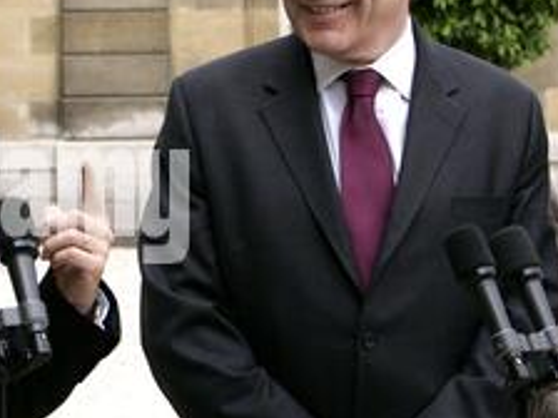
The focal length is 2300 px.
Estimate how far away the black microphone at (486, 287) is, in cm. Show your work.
Edge pixels: (461, 227), (517, 381)
Actual size across the view ≈ 21.4 cm
Size in the image = √((517 − 461)² + (381 − 227)²) = 164 px
Depth = focal length × actual size / size in the image = 2300 × 21.4 / 164 = 300.1 cm
